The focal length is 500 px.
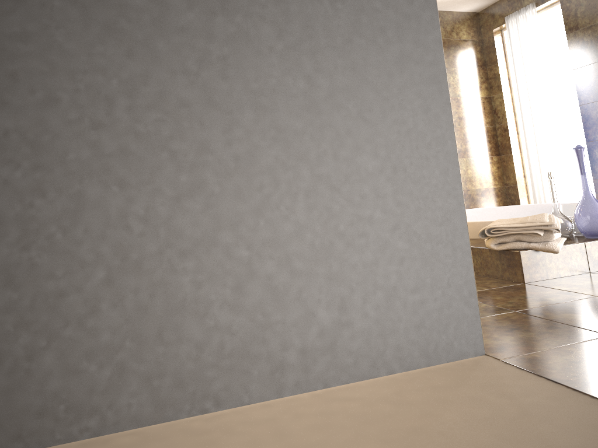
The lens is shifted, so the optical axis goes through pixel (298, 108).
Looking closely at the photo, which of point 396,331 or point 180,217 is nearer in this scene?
point 180,217

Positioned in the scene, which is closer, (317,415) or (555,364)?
(317,415)

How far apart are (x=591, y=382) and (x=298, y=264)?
610 millimetres

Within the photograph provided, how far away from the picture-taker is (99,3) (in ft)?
3.52

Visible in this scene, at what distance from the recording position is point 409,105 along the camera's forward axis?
1257 millimetres

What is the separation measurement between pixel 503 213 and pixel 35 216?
3.82 meters

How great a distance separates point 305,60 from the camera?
3.92 feet

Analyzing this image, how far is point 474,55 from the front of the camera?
240 inches

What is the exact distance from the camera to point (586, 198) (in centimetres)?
224

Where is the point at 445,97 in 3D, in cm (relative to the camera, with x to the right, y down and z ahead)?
(38, -3, 130)

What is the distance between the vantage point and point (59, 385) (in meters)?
0.92

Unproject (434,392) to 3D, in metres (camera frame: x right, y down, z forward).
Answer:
(0.27, 0.56, 0.99)

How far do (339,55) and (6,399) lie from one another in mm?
948

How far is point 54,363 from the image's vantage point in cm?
92

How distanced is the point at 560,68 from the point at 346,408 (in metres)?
5.77

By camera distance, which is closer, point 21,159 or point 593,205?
point 21,159

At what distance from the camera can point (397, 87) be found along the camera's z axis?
4.12 feet

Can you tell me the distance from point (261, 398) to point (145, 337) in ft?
0.87

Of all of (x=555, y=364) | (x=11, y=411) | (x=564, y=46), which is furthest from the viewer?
(x=564, y=46)

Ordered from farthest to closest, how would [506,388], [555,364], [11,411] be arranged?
1. [555,364]
2. [506,388]
3. [11,411]

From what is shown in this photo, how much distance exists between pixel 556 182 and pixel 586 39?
1.44 metres

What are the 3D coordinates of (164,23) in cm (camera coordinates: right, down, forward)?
(-30, -19, 111)

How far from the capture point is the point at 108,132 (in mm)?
1027
